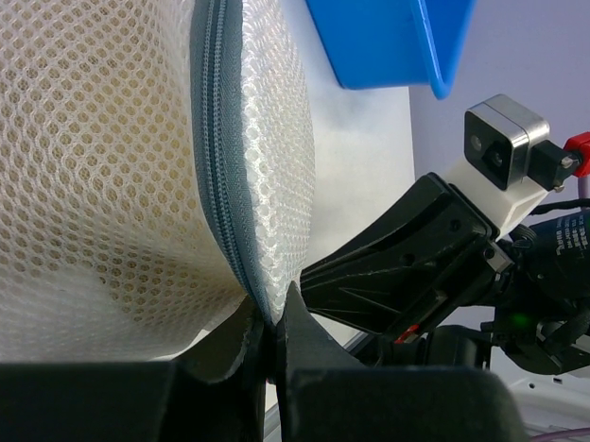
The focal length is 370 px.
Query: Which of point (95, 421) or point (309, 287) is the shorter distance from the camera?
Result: point (95, 421)
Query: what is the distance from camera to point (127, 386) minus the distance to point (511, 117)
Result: -163 mm
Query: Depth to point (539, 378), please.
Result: 391 mm
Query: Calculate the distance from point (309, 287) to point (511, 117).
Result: 146 mm
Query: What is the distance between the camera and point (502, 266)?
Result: 203 mm
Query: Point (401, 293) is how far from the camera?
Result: 230 mm
